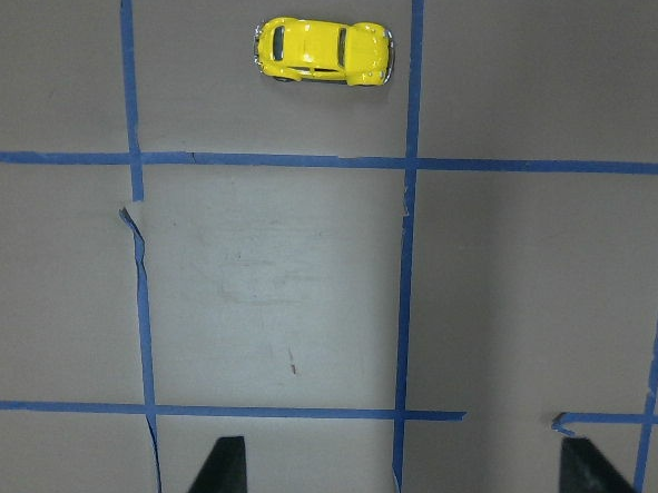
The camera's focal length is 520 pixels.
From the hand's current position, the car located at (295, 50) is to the left.
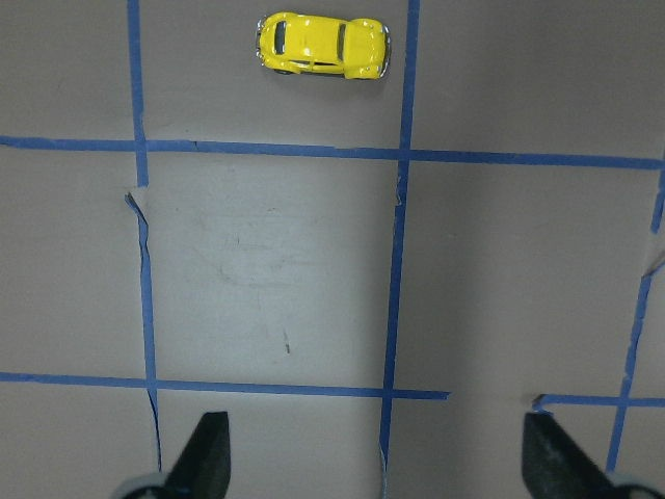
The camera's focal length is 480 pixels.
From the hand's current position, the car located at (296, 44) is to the left.
